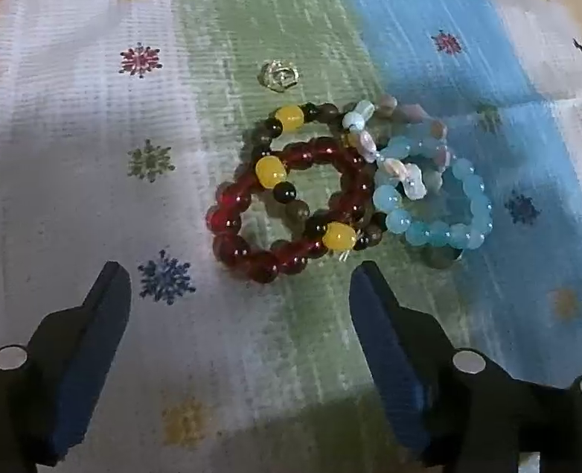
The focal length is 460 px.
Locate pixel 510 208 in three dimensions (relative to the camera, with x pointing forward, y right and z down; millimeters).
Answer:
(228, 120, -11)

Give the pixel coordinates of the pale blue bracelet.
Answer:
[443,212]

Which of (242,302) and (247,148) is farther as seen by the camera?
(247,148)

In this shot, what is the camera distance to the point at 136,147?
0.20m

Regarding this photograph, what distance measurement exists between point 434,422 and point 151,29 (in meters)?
0.23

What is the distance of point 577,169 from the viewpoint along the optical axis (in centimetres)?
25.0

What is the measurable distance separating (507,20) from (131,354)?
1.070 ft

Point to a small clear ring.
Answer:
(280, 74)

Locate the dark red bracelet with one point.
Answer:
[291,212]

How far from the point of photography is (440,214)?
21.7cm

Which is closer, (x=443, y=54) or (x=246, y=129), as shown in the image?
(x=246, y=129)

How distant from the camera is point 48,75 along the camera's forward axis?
20.1 centimetres

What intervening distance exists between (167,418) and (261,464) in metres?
0.04

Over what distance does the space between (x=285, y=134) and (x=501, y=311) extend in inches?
5.42

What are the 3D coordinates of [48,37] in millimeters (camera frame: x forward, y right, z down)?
(209, -133, -106)

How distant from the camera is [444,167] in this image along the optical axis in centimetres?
22.2

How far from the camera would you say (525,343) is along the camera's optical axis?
20.1 cm

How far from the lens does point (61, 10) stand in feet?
0.71

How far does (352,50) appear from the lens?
0.813ft
